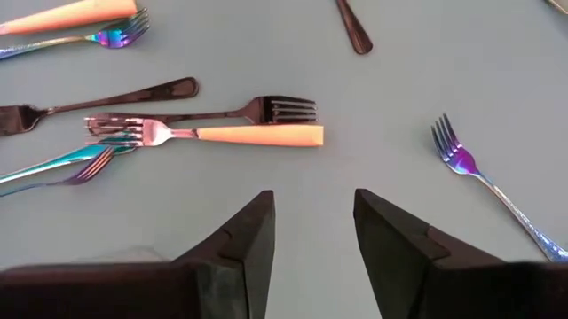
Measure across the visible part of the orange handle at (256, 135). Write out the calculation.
Actual size ≈ 11.2 cm
Edges: (198, 135), (323, 135)
Size in pixels = 323 - 198 = 125 px
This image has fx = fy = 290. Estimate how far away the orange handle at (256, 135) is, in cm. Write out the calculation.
Distance = focal length · actual size / size in pixels = 290 · 11.2 / 125 = 26.0 cm
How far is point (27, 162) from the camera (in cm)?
25.1
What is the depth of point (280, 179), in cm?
26.8
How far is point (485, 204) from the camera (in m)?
0.282
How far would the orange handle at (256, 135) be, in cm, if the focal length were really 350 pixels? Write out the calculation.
Distance = focal length · actual size / size in pixels = 350 · 11.2 / 125 = 31.4 cm
